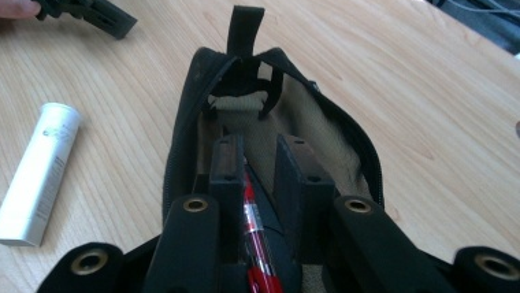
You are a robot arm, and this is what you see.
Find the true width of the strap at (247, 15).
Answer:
The real width of the strap at (247, 15) is roughly 1.6 centimeters.
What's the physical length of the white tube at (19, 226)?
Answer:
At full length, the white tube at (19, 226) measures close to 8.8 centimeters.
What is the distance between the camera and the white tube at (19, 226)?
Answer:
From the lens, the white tube at (19, 226) is about 15.8 centimeters away.
